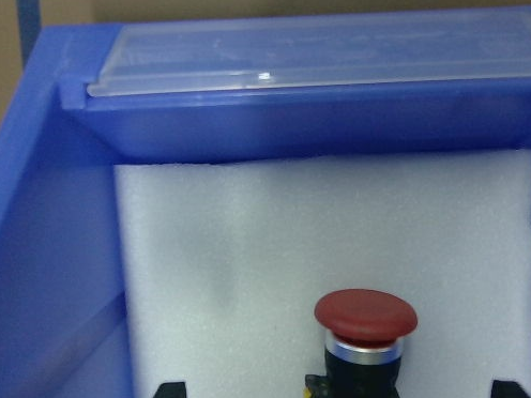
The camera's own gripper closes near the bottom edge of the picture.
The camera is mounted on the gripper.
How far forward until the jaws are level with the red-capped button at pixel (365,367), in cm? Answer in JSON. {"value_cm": 1.9}
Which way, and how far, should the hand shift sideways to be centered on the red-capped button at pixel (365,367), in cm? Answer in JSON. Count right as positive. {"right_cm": 0.9}
